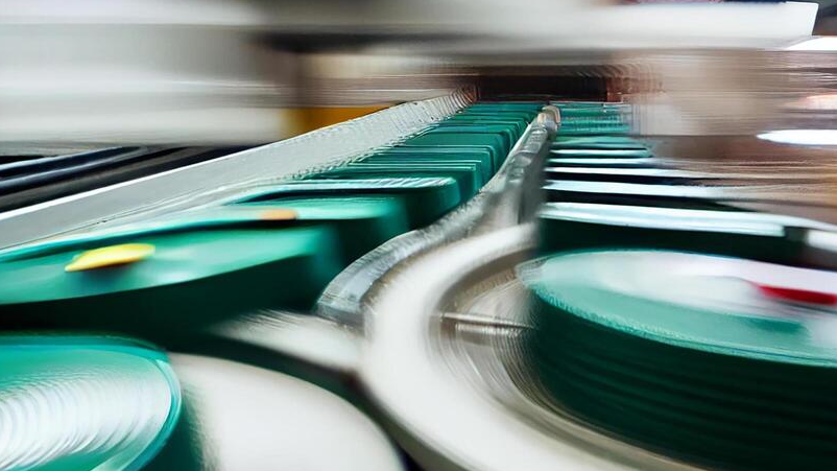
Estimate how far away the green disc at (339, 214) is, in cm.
90.7
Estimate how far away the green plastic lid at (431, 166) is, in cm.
177.1
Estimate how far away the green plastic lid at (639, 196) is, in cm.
109.0
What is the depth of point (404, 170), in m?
1.472
